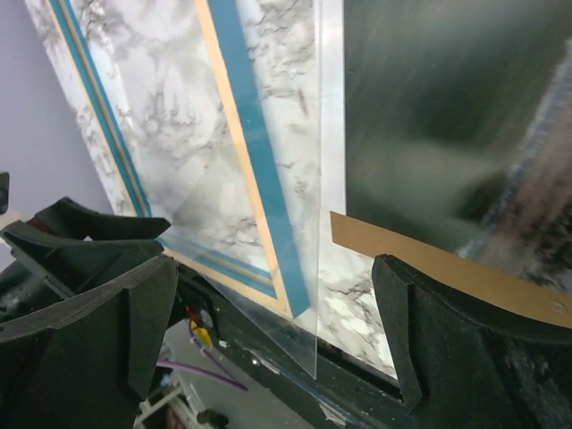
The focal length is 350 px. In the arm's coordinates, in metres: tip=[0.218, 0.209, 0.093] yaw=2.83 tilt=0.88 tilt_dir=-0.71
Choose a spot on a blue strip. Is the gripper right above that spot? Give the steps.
Blue strip: at (263, 176)
Spot straight below the gripper: (377, 202)
Offset right in the picture ≈ -0.086 m
Offset up in the picture ≈ -0.012 m, ignoring height (the point only appears above the landing spot because of the viewpoint)
Picture right, in the arm's axes = (cos(yaw), sin(yaw)) = (cos(2.83), sin(2.83)) = (-0.952, 0.307)
Picture up, in the arm's axes = (-sin(yaw), cos(yaw)) = (-0.307, -0.952)
Move = offset right × picture right + offset up × picture up = -0.086 × (-0.952, 0.307) + (-0.012) × (-0.307, -0.952) = (0.086, -0.015) m
Target = tip + move = (0.218, 0.209) + (0.086, -0.015) = (0.304, 0.194) m
Length of the move = √(0.086² + (-0.015)²) = 0.087 m
Lined up (within 0.02 m)? 0.087 ≥ 0.02, so no
